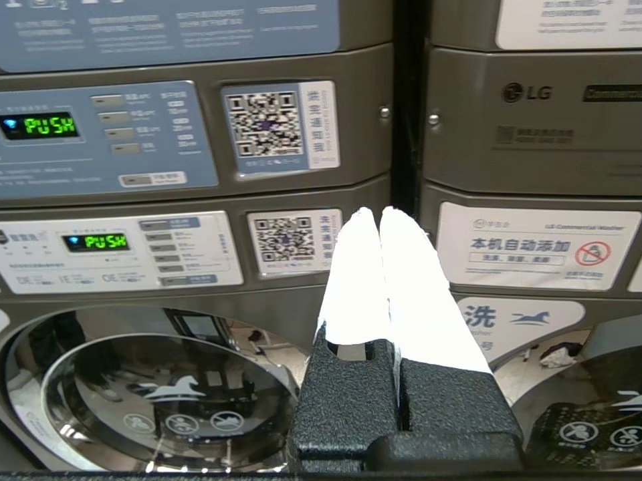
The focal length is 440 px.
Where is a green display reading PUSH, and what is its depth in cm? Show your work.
Position in the image: (49, 125)
Edge pixels: (0, 128), (74, 124)
Apparent size = √((74 - 0)² + (128 - 124)²) = 74 px
True size ≈ 6.9 cm
Depth = focal length · true size / apparent size = 440 · 6.9 / 74 = 41.0 cm
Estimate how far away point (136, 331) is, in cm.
59.3
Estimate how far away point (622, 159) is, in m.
0.396
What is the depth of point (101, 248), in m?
0.490
